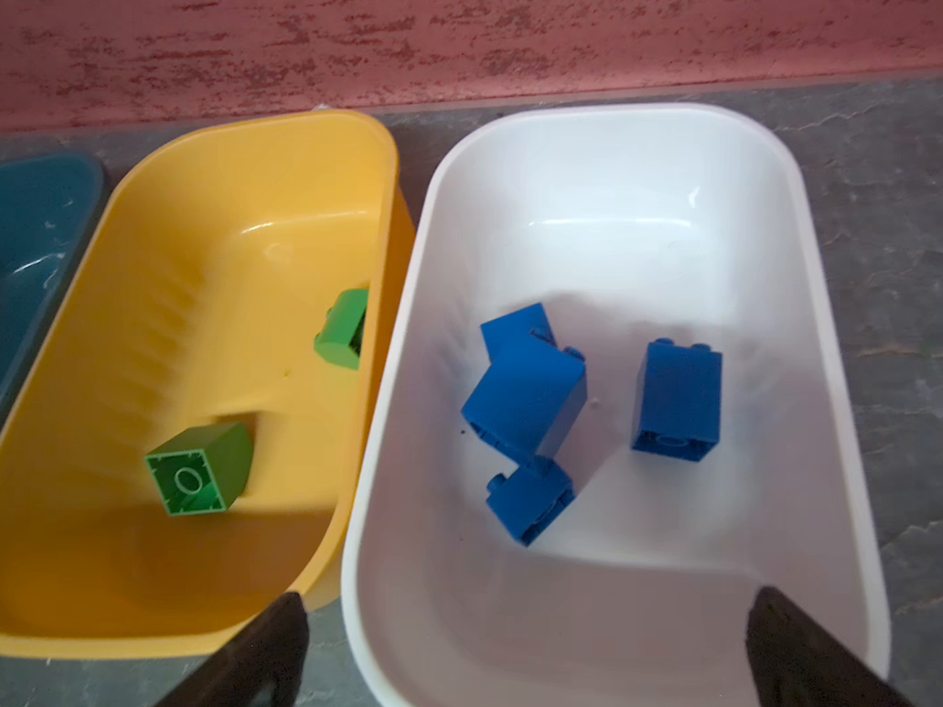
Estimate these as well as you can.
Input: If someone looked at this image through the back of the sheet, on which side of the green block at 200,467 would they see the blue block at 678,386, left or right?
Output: left
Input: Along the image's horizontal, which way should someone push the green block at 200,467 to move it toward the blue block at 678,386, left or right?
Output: right
